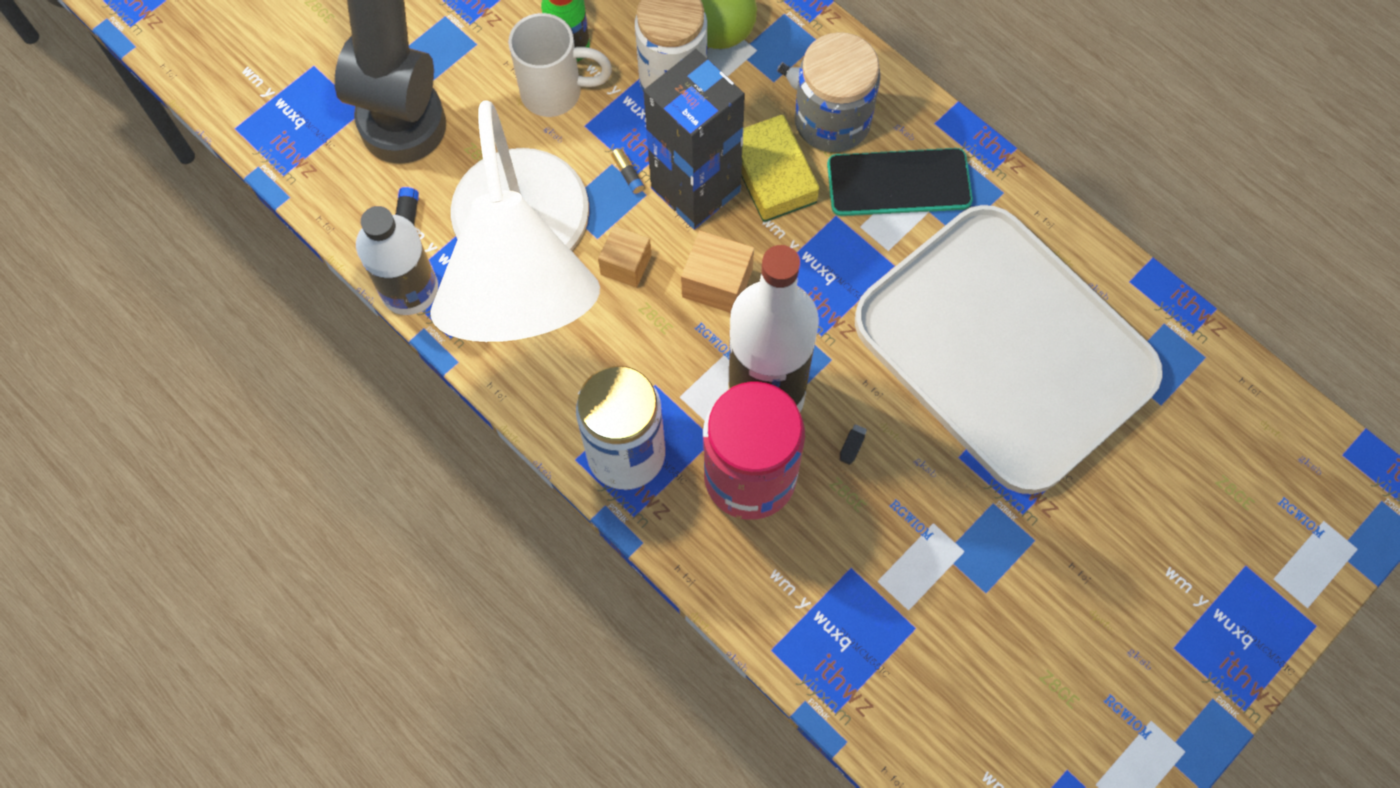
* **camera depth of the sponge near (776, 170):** 1.44 m.
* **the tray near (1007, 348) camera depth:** 1.41 m.
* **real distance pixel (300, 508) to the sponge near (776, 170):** 1.06 m.
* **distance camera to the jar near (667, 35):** 1.40 m.
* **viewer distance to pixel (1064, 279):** 1.43 m.
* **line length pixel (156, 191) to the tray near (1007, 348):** 1.54 m.
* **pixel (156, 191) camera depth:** 2.33 m.
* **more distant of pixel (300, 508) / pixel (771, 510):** Pixel (300, 508).
